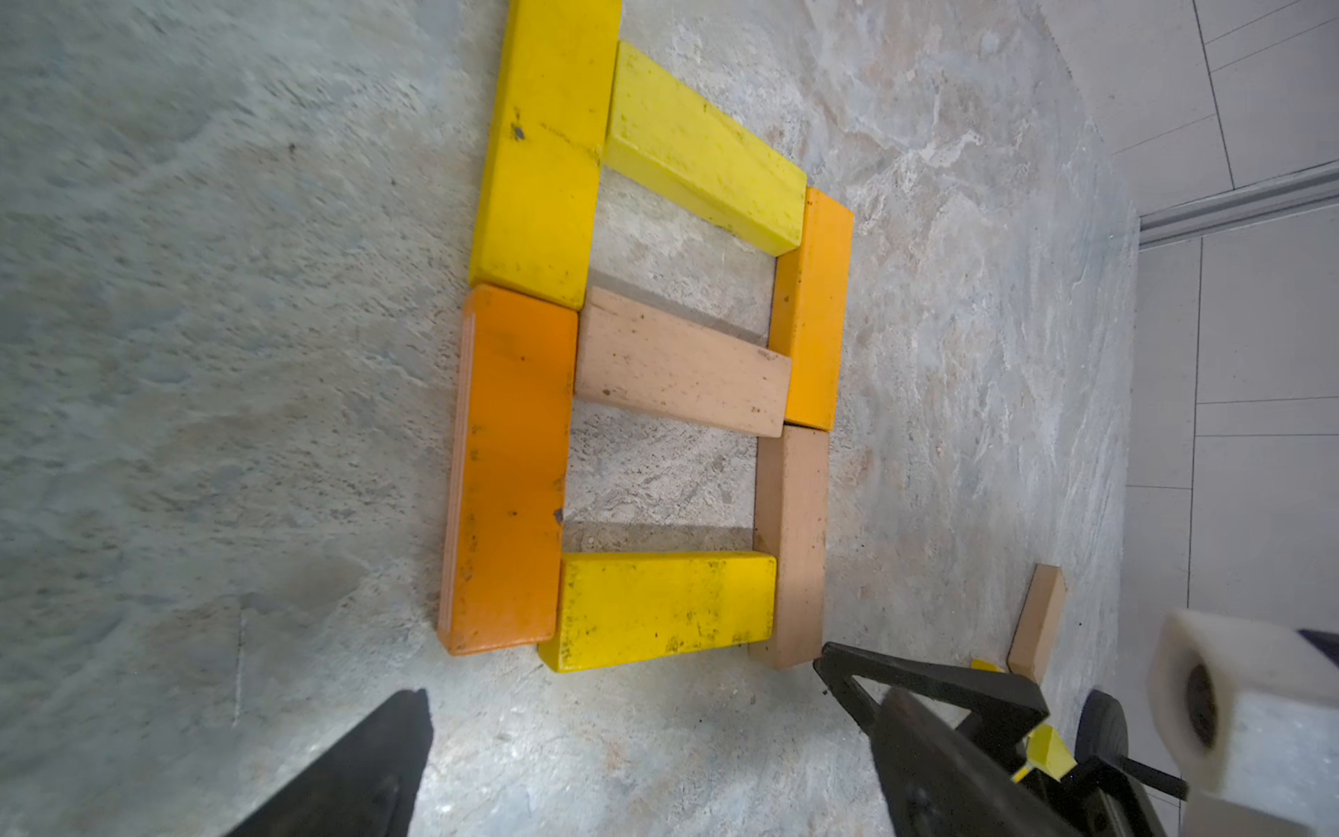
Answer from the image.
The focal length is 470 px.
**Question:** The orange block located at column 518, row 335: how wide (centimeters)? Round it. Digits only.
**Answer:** 3

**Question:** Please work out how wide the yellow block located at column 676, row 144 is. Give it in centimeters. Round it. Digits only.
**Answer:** 3

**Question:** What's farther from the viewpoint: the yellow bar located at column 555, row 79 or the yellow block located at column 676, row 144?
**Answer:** yellow block

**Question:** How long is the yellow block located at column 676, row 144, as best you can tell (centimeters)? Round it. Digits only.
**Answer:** 8

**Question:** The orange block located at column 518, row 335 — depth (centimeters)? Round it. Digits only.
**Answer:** 12

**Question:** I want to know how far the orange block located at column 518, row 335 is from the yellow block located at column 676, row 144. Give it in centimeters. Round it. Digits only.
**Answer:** 8

